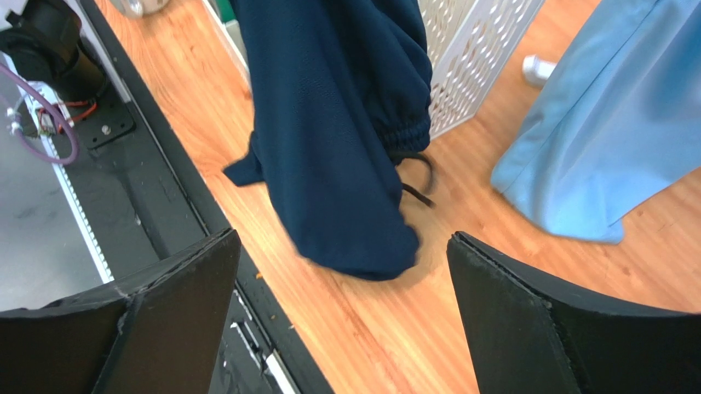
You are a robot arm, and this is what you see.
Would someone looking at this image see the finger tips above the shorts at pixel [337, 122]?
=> no
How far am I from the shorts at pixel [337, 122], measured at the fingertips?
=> 12.3 cm
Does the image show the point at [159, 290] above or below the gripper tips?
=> below
